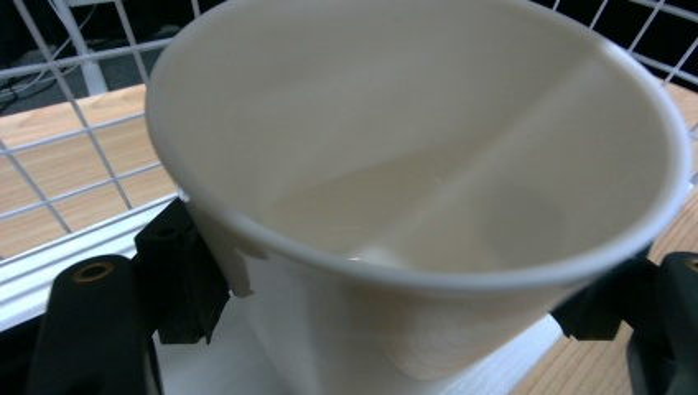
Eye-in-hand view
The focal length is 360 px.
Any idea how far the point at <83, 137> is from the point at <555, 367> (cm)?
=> About 27.7 cm
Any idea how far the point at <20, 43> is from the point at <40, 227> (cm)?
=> About 188.3 cm
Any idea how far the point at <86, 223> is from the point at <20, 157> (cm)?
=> About 7.2 cm
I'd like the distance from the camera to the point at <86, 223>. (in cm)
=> About 17.0 cm
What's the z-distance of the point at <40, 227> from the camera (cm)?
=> About 16.3 cm
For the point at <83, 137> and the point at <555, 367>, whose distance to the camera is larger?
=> The point at <83, 137>
